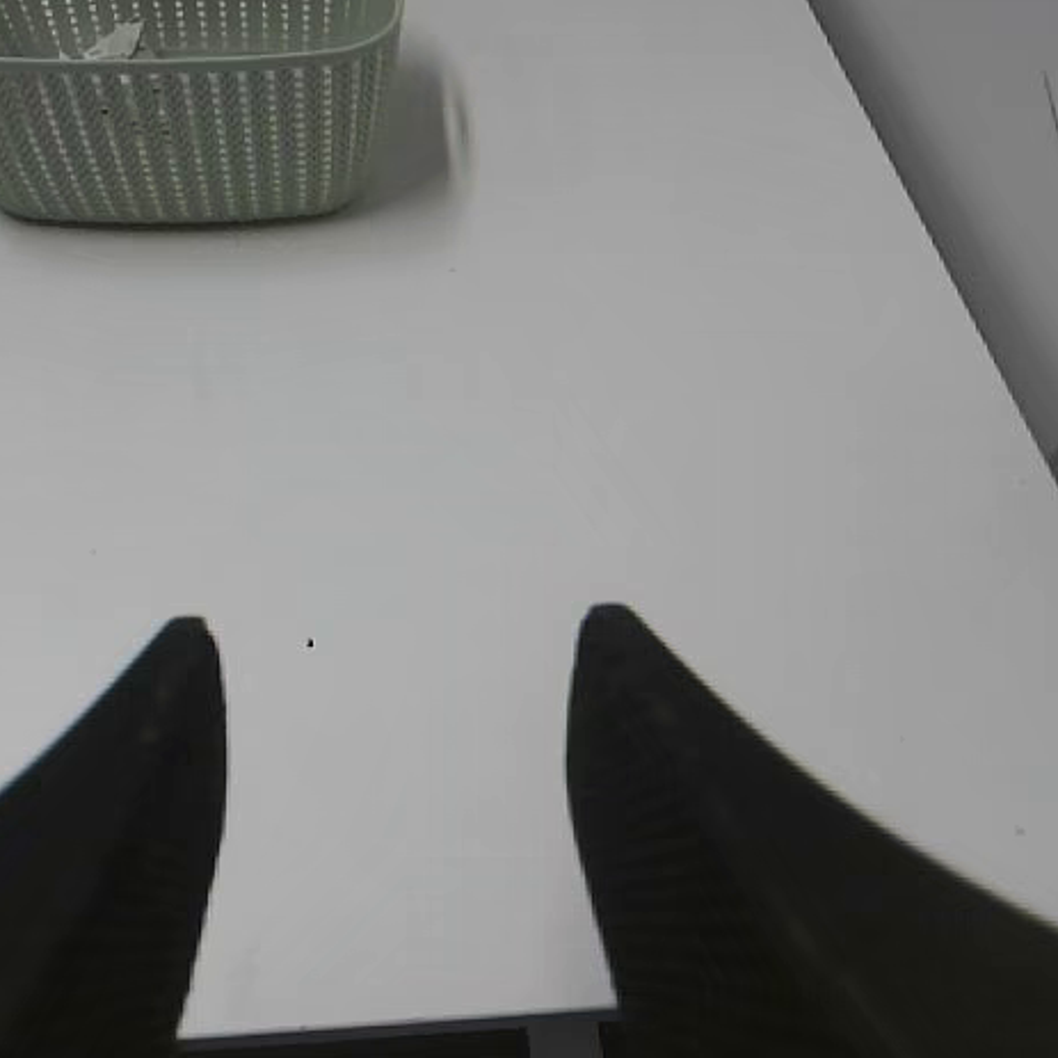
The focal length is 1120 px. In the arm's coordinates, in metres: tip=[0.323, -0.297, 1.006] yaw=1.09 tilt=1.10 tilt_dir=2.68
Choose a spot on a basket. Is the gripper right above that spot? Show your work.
Basket: at (158, 99)
Spot straight below the gripper: below the image
Offset right in the image ≈ -0.093 m
Offset up in the image ≈ 0.328 m
Image right, in the arm's axes = (cos(yaw), sin(yaw)) = (cos(1.09), sin(1.09)) = (0.462, 0.887)
Image up, in the arm's axes = (-sin(yaw), cos(yaw)) = (-0.887, 0.462)
Move = offset right * image right + offset up * image up = -0.093 * (0.462, 0.887) + 0.328 * (-0.887, 0.462) = (-0.334, 0.069) m
New position = tip + move = (0.323, -0.297) + (-0.334, 0.069) = (-0.011, -0.228) m
Distance to move = sqrt((-0.334)^2 + 0.069^2) = 0.341 m
Lined up (within 0.02 m)? 0.341 >= 0.02, so no
